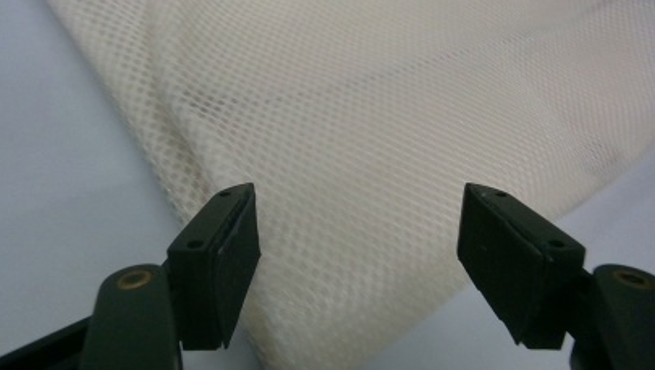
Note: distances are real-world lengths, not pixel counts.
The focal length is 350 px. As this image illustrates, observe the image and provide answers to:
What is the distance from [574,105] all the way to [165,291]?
269 mm

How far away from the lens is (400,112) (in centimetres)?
19.1

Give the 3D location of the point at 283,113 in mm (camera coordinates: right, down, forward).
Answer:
(-21, -33, 165)

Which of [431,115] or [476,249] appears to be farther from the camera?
[431,115]

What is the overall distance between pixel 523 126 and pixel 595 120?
0.216ft

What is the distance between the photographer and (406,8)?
22.3cm

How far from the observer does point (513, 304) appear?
75mm

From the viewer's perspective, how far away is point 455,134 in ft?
0.637

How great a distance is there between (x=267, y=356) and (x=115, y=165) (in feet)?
0.309

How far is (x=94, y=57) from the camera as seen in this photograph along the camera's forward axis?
146 millimetres

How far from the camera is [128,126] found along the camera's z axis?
0.441 feet

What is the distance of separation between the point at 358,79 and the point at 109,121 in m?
0.120

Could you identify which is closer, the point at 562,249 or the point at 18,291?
the point at 562,249

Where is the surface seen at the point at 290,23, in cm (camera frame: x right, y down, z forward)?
(-2.0, -8.6, 18.7)

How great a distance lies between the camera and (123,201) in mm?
134

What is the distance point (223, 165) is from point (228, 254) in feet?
0.209

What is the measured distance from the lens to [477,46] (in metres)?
0.231

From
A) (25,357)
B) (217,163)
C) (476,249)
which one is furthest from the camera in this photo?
(217,163)

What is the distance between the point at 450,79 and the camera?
0.211 m

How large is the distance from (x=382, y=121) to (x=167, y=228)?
0.380 ft

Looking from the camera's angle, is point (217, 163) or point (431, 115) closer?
point (217, 163)

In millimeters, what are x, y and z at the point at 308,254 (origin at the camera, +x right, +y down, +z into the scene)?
(-7, 26, 132)

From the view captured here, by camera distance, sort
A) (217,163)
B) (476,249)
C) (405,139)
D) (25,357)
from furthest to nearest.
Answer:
(405,139), (217,163), (476,249), (25,357)
